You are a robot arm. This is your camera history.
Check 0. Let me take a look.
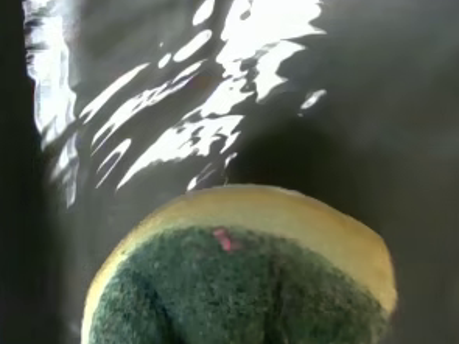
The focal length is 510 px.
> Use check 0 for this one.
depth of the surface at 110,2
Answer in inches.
6.1 in.
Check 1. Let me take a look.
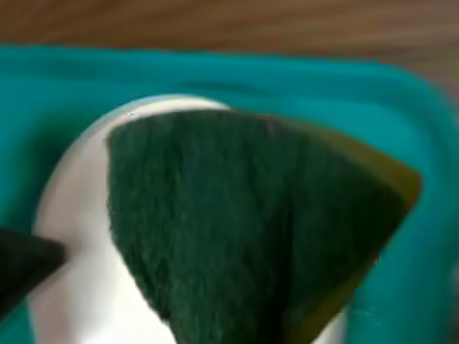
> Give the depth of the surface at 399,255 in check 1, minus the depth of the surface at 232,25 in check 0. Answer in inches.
2.5 in.
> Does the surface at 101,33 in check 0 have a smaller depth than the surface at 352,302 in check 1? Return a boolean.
True
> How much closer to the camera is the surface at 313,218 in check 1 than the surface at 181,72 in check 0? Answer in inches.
2.2 in.
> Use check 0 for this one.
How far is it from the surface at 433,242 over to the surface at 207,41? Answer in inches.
3.7 in.
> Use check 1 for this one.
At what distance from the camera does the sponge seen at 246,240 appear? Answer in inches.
3.9 in.
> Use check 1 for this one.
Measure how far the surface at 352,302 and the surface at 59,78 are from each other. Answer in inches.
9.0 in.
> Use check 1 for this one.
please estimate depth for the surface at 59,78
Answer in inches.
12.9 in.
